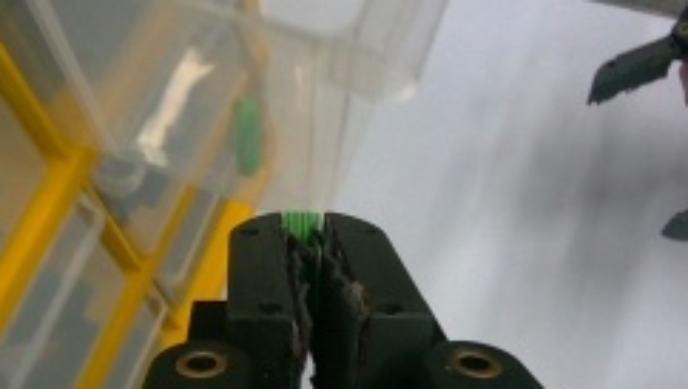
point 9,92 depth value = 15.2 cm
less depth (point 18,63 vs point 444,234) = point 18,63
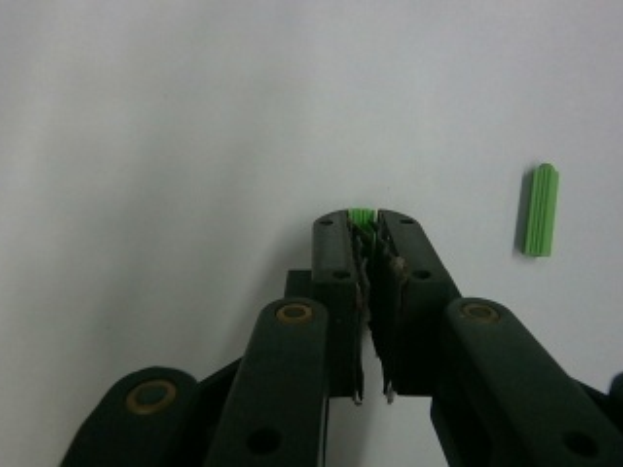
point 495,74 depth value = 12.3 cm
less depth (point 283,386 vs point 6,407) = point 283,386
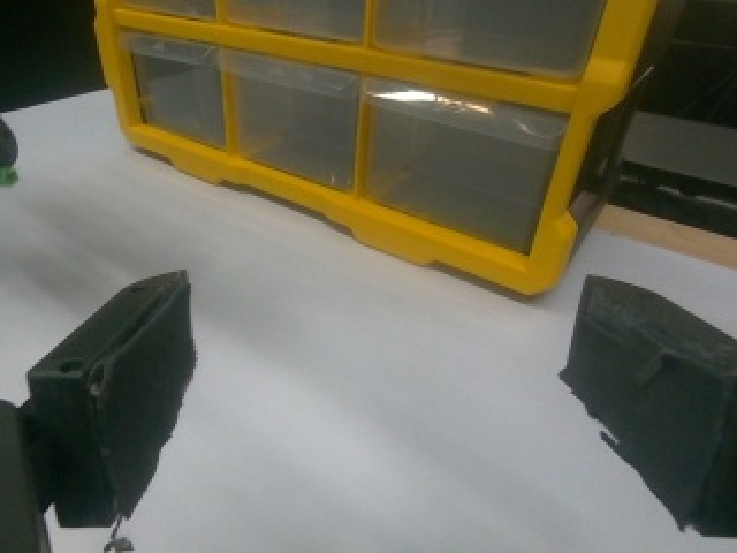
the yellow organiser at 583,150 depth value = 24.4 cm
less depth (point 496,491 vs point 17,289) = point 496,491
